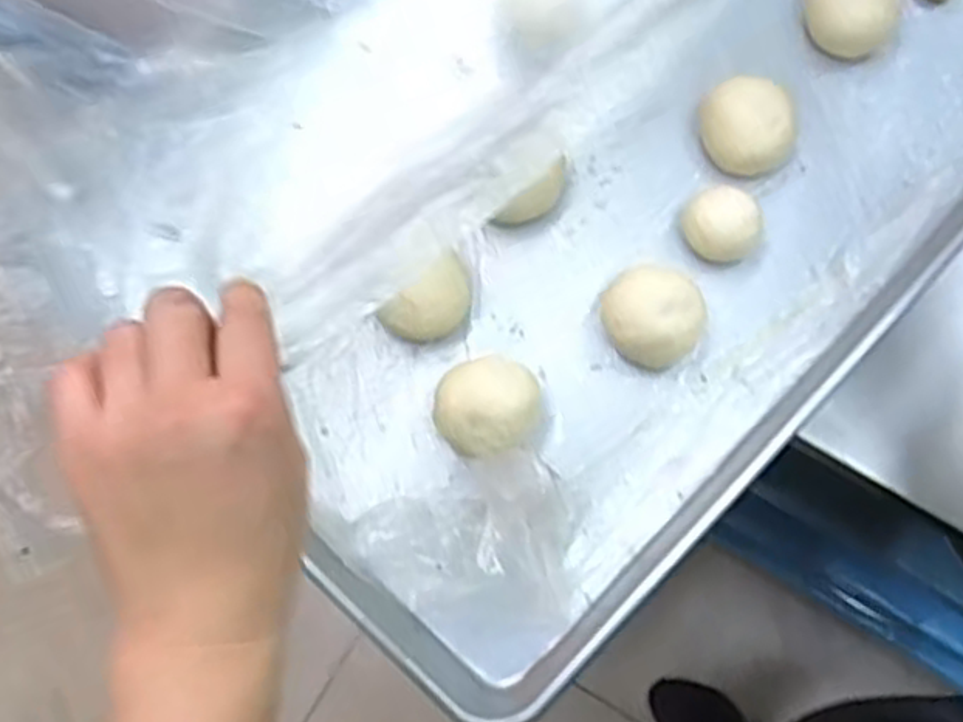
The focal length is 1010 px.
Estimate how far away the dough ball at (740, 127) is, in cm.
60.4
